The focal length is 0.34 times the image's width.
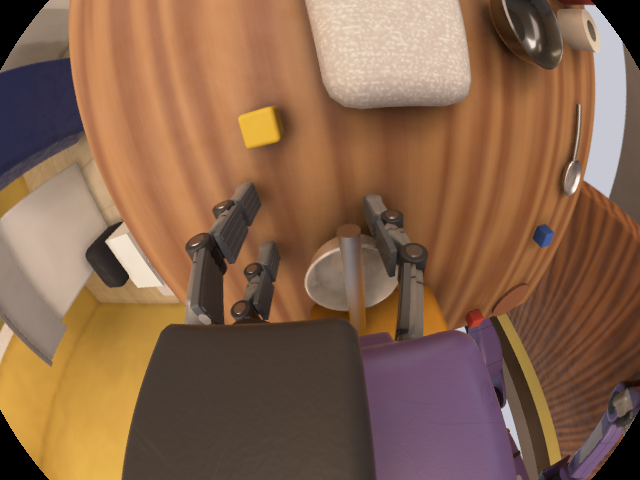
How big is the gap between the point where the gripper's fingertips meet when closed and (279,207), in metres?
0.033

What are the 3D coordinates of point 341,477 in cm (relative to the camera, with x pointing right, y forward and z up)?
(0.2, 1.0, -2.0)

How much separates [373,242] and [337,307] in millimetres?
72

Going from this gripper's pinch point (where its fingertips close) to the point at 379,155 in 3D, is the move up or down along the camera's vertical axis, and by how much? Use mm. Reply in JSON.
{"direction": "up", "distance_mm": 50}

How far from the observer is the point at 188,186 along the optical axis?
0.148 meters

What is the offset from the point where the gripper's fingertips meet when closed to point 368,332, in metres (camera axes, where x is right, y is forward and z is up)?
(0.049, 0.035, -0.096)

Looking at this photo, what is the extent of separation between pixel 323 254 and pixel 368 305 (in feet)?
0.239

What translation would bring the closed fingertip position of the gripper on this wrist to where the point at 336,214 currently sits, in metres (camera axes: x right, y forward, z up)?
(0.016, 0.014, 0.011)

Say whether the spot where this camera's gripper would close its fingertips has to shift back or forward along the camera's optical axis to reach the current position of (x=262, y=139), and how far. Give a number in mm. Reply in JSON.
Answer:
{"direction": "back", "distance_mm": 42}

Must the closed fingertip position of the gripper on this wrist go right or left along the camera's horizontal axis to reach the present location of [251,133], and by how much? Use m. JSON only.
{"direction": "left", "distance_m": 0.035}

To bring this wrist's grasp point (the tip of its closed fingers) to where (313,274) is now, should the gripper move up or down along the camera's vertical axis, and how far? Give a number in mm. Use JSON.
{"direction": "down", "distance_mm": 37}

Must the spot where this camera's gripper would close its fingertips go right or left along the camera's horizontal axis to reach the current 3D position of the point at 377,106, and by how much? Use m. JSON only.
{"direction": "right", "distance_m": 0.035}

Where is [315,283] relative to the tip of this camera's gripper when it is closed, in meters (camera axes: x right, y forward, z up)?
(0.000, 0.027, -0.045)

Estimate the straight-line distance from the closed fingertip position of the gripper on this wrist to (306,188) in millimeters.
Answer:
29

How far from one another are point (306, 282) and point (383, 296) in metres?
0.069

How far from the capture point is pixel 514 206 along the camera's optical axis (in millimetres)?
163

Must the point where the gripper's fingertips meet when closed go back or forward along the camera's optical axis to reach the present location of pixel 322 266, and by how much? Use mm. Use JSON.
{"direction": "forward", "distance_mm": 33}

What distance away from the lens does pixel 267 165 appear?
14.3cm

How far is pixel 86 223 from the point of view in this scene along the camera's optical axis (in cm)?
77.2

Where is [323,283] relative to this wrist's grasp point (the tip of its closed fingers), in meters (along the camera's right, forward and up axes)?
(0.007, 0.037, -0.047)
